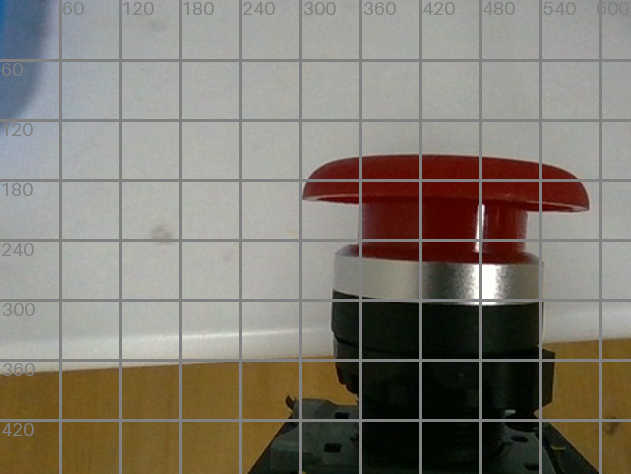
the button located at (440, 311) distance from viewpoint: 2.9 inches.
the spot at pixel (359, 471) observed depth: 2.8 inches.
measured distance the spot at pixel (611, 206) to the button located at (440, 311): 9.0 inches.
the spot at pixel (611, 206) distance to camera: 10.6 inches.
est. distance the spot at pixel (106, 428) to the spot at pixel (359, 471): 39.0 inches.
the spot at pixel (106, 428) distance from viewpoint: 37.9 inches.
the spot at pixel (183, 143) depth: 11.5 inches.
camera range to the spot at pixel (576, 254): 10.2 inches.
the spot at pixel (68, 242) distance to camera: 10.8 inches.
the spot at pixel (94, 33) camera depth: 12.7 inches.
